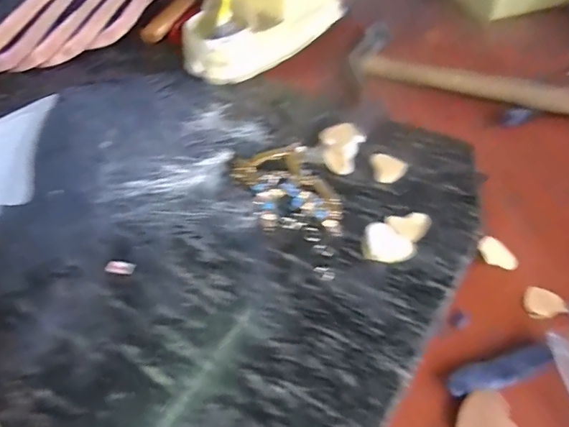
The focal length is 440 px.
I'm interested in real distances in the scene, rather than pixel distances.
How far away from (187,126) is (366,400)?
0.944 feet

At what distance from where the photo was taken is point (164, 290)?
0.290m

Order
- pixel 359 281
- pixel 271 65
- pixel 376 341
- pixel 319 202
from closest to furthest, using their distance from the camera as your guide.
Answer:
pixel 376 341 → pixel 359 281 → pixel 319 202 → pixel 271 65

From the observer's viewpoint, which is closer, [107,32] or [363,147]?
[363,147]

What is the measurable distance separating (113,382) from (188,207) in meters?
0.136

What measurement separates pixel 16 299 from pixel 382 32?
1.412 feet

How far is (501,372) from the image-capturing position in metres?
0.246

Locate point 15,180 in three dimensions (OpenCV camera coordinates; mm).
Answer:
(-222, -28, 370)

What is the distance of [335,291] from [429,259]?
0.225ft

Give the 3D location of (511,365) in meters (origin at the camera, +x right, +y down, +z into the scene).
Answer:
(0.130, 0.087, 0.247)

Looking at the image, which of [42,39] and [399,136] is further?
[42,39]

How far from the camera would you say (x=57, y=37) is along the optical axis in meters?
0.484

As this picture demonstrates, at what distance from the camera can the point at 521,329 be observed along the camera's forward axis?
10.56 inches

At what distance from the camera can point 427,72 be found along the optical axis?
445 mm

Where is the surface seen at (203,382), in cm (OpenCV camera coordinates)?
(-4.5, 9.4, 24.7)

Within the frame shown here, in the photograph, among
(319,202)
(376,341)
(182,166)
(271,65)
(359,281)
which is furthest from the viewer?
(271,65)

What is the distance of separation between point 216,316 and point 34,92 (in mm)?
343

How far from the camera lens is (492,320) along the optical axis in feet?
0.900

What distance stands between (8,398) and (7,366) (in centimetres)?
2.0

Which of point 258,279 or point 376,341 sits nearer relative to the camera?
point 376,341

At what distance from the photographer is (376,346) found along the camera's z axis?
0.255 metres

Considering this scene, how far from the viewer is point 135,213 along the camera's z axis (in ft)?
1.118

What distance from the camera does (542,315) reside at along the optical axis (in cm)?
27.3
